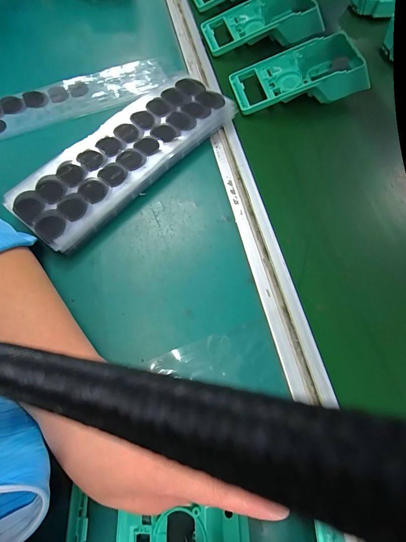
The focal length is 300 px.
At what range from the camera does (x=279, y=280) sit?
30.7 cm

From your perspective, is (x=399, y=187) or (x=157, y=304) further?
(x=399, y=187)

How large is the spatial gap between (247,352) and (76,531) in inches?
7.18

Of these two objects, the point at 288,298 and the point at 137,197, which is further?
the point at 137,197

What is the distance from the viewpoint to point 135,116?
0.365 metres

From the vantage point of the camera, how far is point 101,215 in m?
0.311

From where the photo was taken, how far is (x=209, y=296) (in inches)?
11.65

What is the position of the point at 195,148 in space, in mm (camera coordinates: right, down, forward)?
(-10, -156, 377)

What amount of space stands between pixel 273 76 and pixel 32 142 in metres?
0.346

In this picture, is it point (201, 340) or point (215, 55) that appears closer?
point (201, 340)

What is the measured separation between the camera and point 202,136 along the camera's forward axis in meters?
0.375

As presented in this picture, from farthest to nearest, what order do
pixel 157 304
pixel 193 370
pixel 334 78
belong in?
1. pixel 334 78
2. pixel 157 304
3. pixel 193 370

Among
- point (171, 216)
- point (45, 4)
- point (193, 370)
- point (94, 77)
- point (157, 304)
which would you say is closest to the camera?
point (193, 370)

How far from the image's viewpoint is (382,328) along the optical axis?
25.77 inches

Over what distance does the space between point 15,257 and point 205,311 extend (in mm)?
171

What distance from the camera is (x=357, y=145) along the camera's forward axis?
0.549 meters

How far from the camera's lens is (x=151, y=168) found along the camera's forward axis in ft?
1.096

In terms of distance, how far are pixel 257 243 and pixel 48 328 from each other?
214 mm

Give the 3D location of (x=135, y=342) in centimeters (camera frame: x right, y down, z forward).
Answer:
(-6.3, 6.6, 27.7)

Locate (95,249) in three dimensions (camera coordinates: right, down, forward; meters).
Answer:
(-0.115, -0.023, 0.317)

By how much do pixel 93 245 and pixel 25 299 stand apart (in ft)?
0.349

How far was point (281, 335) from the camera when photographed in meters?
0.280

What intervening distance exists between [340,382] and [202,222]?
551mm
